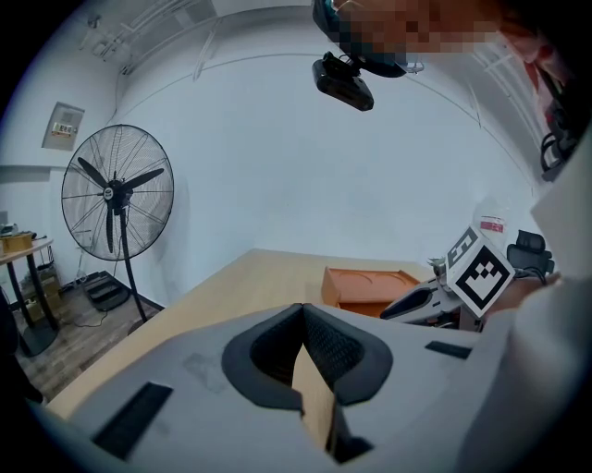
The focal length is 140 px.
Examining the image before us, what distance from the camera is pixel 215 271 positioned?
77.6 centimetres

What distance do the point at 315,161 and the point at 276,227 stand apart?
397 mm

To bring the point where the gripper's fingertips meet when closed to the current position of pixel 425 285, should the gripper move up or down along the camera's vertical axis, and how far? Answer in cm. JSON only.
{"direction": "down", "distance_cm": 2.5}

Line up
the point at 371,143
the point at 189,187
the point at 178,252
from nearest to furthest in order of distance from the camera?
the point at 371,143
the point at 189,187
the point at 178,252

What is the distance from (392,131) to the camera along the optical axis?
60.0 cm

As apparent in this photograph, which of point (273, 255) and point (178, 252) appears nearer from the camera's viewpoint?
point (273, 255)

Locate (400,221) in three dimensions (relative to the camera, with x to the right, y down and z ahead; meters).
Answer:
(0.576, -0.085, 0.682)

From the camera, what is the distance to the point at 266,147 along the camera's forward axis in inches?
25.42

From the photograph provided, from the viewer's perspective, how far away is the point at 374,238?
0.70 m

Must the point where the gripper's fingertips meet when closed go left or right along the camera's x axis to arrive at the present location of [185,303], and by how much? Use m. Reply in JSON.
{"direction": "left", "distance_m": 0.258}

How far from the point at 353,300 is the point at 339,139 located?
746mm

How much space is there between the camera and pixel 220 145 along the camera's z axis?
645 millimetres

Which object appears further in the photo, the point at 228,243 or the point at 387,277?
the point at 228,243

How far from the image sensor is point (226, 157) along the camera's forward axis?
2.157ft

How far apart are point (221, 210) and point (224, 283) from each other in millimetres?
495

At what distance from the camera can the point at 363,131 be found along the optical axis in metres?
0.61

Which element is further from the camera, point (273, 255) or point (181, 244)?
point (181, 244)

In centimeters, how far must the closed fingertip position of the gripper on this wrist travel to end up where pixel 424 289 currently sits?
19.9

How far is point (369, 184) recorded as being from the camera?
660 millimetres

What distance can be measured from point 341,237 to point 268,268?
0.41 metres

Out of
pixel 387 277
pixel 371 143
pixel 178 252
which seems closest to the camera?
pixel 387 277

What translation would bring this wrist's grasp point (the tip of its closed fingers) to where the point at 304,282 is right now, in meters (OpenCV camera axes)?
(0.011, 0.091, 0.315)

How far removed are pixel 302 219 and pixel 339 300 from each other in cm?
51.7

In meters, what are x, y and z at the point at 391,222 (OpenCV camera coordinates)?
(0.513, -0.078, 0.686)

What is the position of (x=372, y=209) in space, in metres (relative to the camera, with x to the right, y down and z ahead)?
(0.388, -0.143, 0.680)

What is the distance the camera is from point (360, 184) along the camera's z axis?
0.66m

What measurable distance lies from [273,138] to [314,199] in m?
0.40
